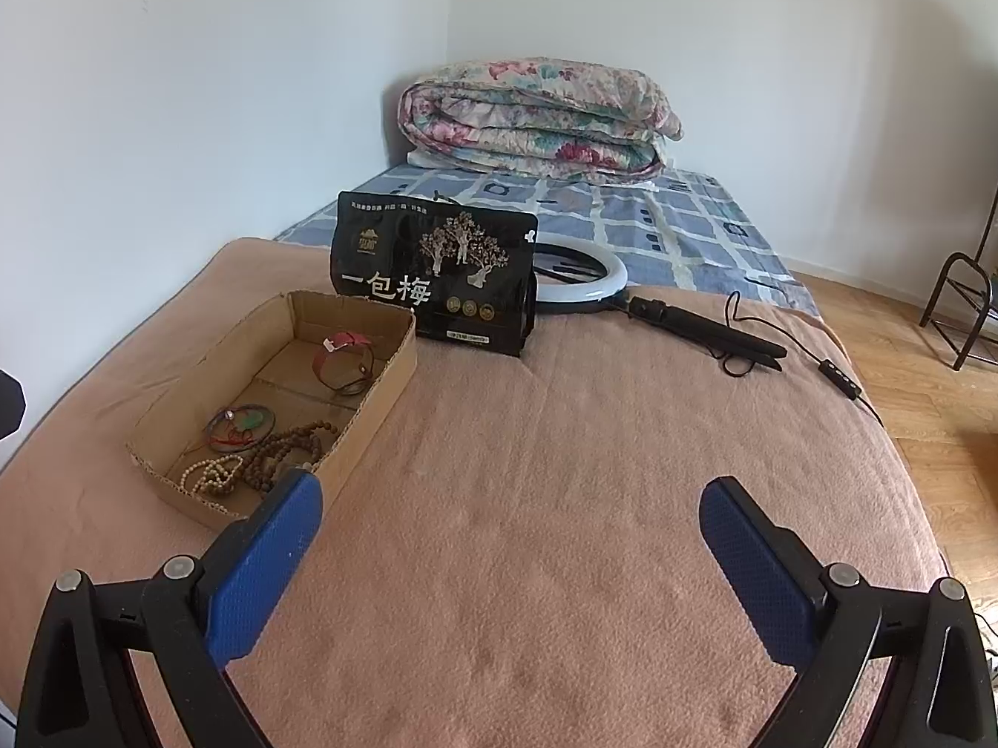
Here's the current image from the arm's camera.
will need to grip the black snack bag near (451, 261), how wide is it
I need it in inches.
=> 5.7 inches.
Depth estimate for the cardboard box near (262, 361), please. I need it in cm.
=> 43.1 centimetres.
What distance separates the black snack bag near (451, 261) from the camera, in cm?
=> 46.9 centimetres.
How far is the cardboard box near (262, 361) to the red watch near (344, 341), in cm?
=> 12.4 centimetres.
